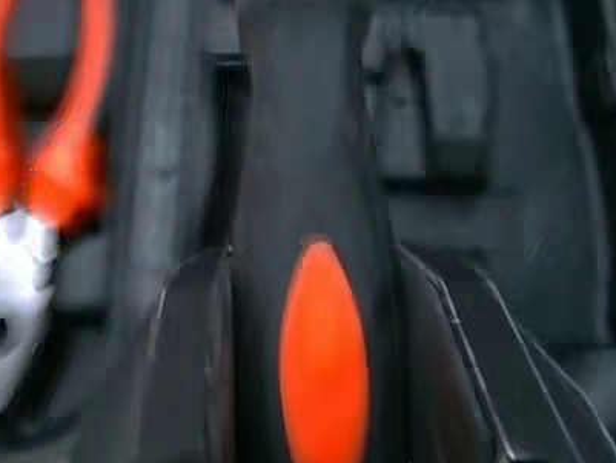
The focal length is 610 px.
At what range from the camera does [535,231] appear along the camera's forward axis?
18.0 cm

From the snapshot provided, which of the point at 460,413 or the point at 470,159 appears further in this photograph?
the point at 470,159

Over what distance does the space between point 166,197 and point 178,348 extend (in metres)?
0.095

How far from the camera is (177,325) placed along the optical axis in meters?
0.066

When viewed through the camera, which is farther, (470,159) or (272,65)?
(470,159)

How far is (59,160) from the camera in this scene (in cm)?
15.4

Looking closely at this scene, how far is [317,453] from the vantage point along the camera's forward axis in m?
0.072

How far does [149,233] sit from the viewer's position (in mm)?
151

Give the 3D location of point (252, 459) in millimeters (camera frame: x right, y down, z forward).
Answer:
(-7, 28, 74)

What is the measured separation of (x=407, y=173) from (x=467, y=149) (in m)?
0.018

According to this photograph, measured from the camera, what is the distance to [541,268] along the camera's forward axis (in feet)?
0.583

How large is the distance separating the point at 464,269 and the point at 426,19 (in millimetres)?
117

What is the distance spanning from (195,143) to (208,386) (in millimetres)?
108

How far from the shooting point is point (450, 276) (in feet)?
0.253

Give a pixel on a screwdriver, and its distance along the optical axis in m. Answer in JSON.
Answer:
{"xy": [318, 383], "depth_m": 0.073}

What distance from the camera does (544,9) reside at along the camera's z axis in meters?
0.194

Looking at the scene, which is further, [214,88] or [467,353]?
[214,88]

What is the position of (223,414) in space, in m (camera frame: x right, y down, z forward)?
(-0.009, 0.020, 0.064)
